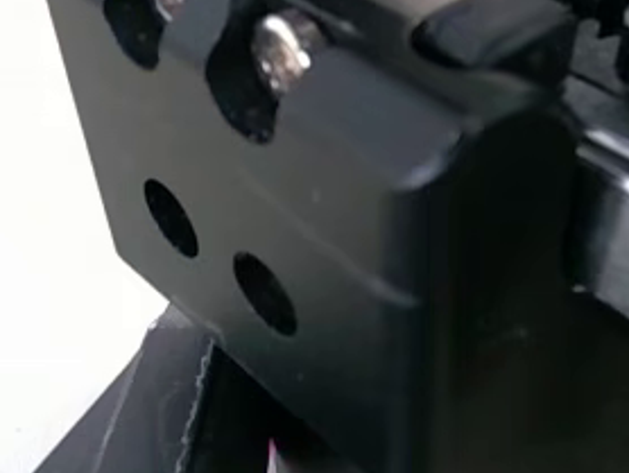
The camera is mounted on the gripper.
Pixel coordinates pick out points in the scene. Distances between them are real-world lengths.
The spot at pixel (202, 265) and the spot at pixel (299, 403) sit about 1 cm from each other.
The spot at pixel (277, 204) lies at a distance from the spot at pixel (105, 157) of about 2 cm.
The distance from the camera to the spot at pixel (211, 236) is 6 cm.
The spot at pixel (216, 442) and the spot at pixel (211, 236) are 2 cm apart.
The spot at pixel (277, 204) is at a depth of 5 cm.
The distance from the camera to the spot at pixel (202, 265) is 6 cm.
From the lens, the spot at pixel (105, 157) is about 7 cm away.
